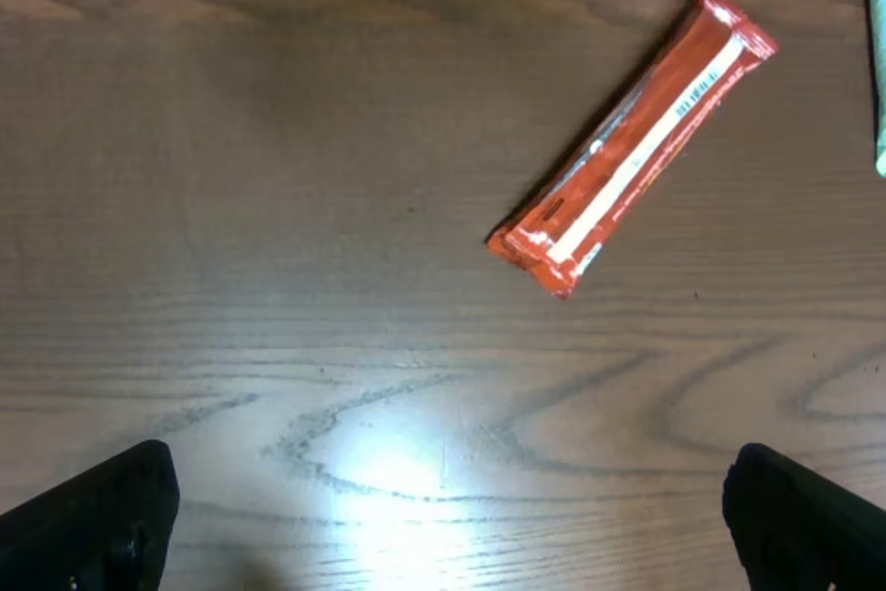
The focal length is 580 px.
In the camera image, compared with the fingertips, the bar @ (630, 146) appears higher.
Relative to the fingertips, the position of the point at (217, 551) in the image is lower.
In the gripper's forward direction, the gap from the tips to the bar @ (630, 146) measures 22.2 centimeters.
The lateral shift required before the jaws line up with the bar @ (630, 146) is 9.4 centimeters right.
